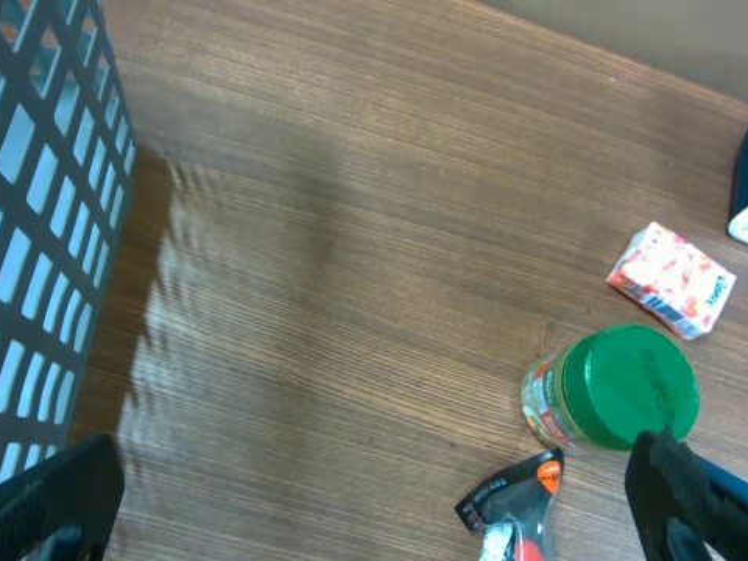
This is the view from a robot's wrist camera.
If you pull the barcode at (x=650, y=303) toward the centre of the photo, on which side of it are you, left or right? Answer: left
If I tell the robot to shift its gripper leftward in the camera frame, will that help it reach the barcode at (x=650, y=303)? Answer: no
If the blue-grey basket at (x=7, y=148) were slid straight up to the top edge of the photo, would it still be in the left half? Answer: yes
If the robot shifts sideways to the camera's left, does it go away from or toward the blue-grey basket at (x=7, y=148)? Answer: toward
